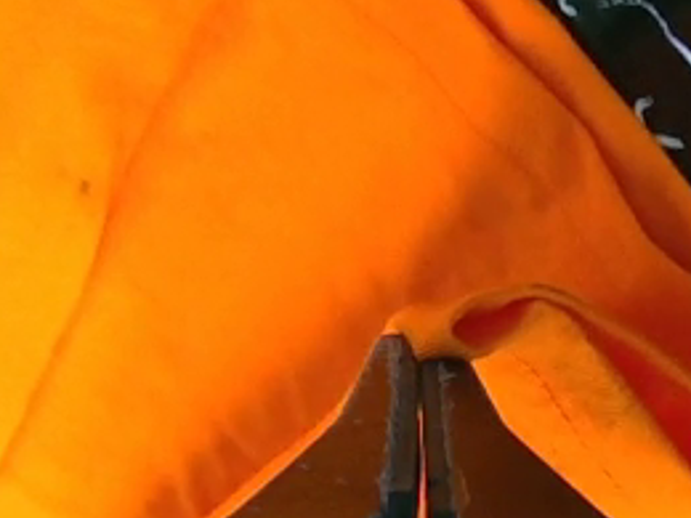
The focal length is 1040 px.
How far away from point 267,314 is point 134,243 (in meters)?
0.04

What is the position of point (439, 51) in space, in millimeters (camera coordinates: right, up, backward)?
(16, 35, -173)

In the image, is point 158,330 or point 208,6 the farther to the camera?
point 158,330

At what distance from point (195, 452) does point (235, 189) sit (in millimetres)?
98

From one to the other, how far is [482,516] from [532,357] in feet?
0.23

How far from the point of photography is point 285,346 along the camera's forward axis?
24.2 centimetres

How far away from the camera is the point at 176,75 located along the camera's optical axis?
20.8 cm

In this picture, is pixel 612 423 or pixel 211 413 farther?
pixel 211 413

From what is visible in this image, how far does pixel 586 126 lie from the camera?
166mm

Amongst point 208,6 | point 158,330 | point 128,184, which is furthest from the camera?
point 158,330

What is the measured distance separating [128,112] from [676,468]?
130mm

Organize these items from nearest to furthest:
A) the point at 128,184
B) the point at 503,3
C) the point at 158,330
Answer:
1. the point at 503,3
2. the point at 128,184
3. the point at 158,330

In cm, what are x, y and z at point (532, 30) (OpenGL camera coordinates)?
(3.0, 3.6, -16.3)

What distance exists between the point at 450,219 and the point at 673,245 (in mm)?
42

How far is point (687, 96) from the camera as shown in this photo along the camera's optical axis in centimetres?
15.7

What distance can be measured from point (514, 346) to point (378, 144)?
0.192ft

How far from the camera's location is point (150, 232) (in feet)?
0.80

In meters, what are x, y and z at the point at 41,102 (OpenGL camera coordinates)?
(-0.066, 0.035, -0.233)

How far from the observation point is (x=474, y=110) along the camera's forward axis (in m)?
0.18

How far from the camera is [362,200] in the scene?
203 millimetres

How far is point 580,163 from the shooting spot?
16.9 centimetres

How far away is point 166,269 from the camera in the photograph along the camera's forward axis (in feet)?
0.82

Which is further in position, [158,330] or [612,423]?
[158,330]
